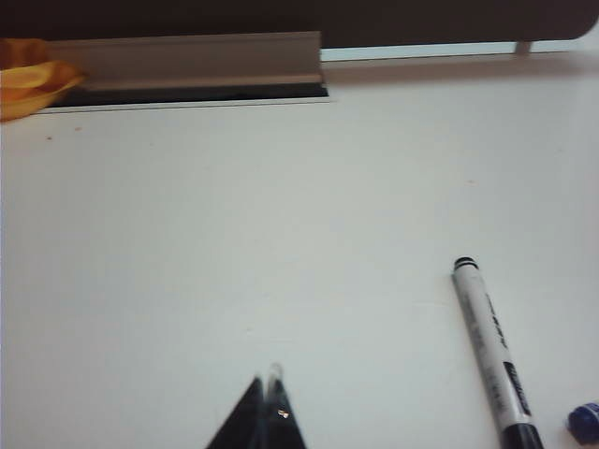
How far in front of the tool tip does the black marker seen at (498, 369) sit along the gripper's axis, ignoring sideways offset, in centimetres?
8.8 cm
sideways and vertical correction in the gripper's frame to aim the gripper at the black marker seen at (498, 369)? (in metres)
right by 0.103 m / down by 0.087 m
